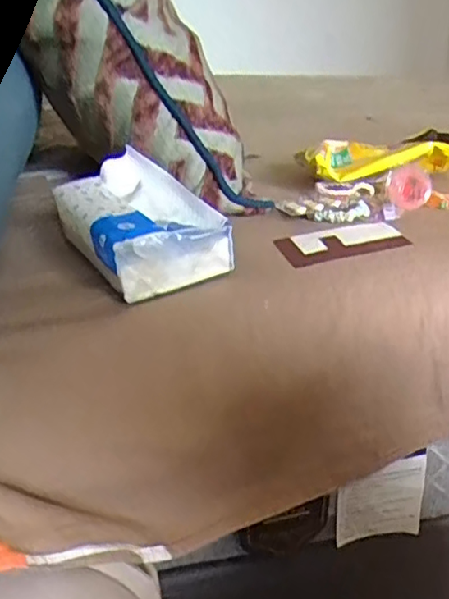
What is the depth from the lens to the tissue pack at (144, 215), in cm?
47.2
